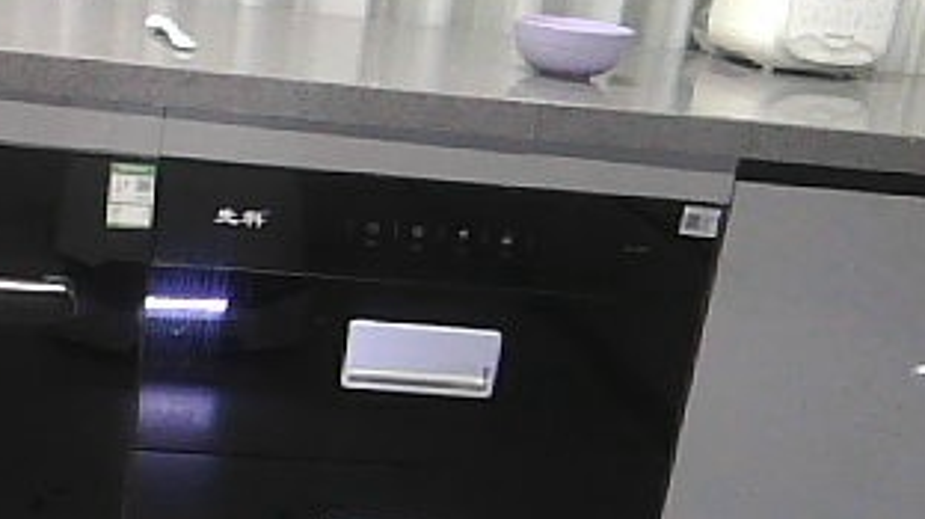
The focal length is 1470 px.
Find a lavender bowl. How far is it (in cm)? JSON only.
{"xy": [573, 43], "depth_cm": 156.0}
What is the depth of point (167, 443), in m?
1.51
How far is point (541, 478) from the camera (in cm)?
157.3
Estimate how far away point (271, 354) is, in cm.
149.2
